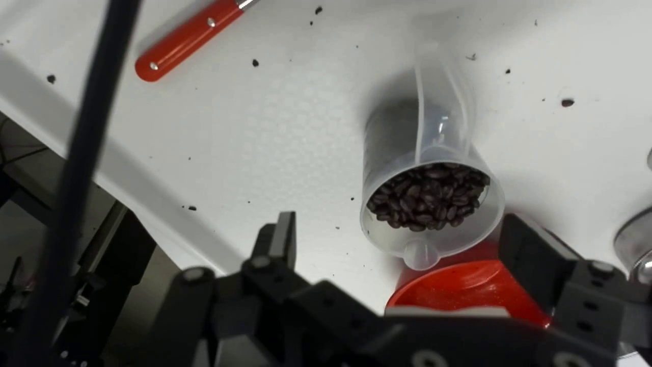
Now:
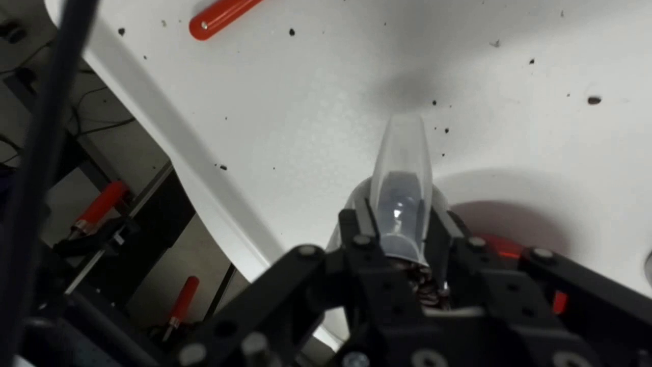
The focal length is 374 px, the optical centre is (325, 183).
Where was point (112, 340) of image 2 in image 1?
out of view
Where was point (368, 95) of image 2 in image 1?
[344, 119]
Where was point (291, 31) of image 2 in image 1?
[254, 62]
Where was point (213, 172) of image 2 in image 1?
[182, 215]
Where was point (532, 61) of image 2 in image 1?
[508, 71]
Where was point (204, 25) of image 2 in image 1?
[153, 66]
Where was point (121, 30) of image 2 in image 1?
[50, 78]
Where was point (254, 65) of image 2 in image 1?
[215, 101]
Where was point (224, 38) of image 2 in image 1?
[178, 76]
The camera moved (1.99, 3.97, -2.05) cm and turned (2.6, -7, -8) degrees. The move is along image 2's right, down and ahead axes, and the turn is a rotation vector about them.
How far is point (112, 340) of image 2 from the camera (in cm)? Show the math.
In image 1: out of view, so can't triangulate
Depth ≈ 45.1 cm
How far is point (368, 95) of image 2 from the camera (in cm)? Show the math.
In image 1: (344, 119)
Lens distortion: small
Corrected for the turn = (344, 119) rotated by (-2.6, 7, 8) degrees = (398, 142)
Shift in y = 142 − 95 = 47 px
Pixels from centre = 142 − 183 = -41 px
Depth = (focal length × move down − pixels from centre × move ahead) ÷ shift = (374 × 3.97 − (-41) × (-2.05)) ÷ 47 = (1484.78 − 84.05) ÷ 47 = 1400.73 ÷ 47 = 29.8 cm
